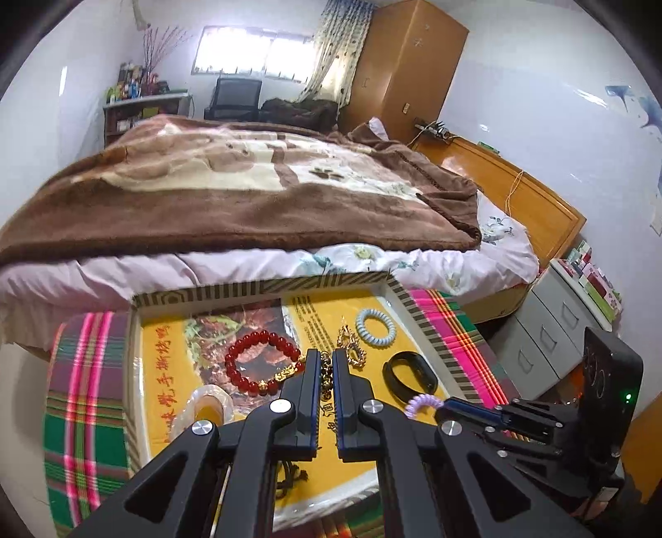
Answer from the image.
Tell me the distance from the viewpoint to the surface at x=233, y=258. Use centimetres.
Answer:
The surface at x=233, y=258 appears at a camera distance of 40.8 centimetres.
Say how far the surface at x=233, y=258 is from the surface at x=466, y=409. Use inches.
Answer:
In the real scene, the surface at x=233, y=258 and the surface at x=466, y=409 are separated by 15.5 inches, point to point.
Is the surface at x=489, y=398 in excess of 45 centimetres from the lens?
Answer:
no
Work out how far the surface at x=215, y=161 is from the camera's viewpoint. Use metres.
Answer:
Looking through the camera, the surface at x=215, y=161 is about 0.671 metres away.
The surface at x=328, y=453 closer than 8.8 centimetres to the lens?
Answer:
no
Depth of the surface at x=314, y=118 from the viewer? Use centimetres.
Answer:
From where the picture was taken, the surface at x=314, y=118 is about 185.0 centimetres away.
